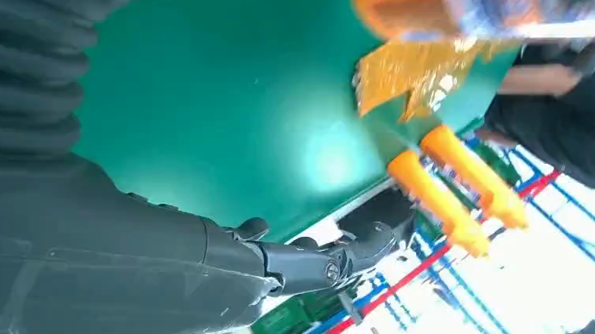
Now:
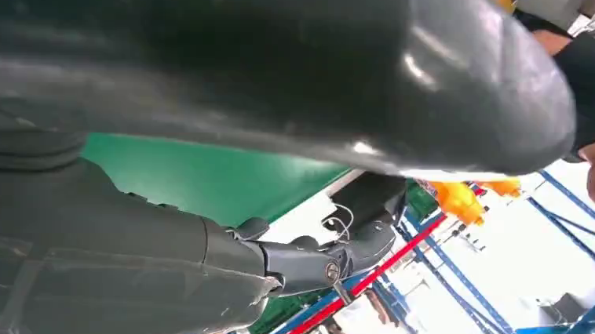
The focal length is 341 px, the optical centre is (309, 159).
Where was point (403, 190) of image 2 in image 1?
[410, 217]
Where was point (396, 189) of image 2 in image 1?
[403, 215]
